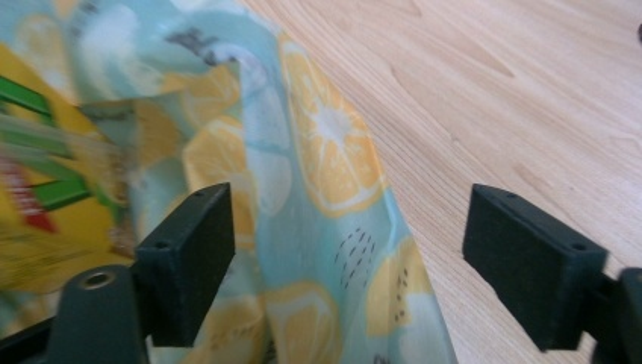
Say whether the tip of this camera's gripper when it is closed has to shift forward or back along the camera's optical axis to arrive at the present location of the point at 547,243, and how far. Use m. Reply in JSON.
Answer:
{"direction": "back", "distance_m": 0.044}

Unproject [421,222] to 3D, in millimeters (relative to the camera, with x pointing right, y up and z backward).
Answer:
(50, -20, -161)

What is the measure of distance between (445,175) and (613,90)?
0.125 metres

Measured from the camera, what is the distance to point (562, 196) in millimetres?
169

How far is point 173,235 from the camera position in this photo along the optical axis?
0.070 meters

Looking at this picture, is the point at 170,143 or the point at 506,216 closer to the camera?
the point at 506,216

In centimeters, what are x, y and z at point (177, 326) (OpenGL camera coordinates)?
(-3.0, -3.1, -6.9)

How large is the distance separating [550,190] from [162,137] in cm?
20.4

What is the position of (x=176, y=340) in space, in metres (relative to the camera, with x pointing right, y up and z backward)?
(-0.031, -0.034, -0.070)

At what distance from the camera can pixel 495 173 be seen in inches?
6.79

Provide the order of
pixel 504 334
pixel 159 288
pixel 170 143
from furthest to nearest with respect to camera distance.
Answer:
1. pixel 170 143
2. pixel 504 334
3. pixel 159 288

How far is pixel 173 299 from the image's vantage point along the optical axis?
0.068 m

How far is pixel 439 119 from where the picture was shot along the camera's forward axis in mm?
185

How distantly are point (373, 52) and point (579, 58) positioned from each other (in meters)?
0.131

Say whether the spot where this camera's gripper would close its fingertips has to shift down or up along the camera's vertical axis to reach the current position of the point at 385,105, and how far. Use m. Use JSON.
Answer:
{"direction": "up", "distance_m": 0.050}

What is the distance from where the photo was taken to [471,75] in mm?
198

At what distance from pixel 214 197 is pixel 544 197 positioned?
164 mm

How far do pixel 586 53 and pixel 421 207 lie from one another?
6.20 inches

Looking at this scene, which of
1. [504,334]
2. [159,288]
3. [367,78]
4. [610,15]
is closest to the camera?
[159,288]

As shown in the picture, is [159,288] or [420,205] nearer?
[159,288]

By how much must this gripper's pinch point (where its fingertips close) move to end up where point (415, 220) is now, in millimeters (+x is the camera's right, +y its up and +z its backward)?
(38, -13, -49)

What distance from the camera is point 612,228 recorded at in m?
0.163

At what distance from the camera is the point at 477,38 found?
210 mm

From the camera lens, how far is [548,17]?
22.0 centimetres

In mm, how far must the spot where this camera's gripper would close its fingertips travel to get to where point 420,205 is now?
67
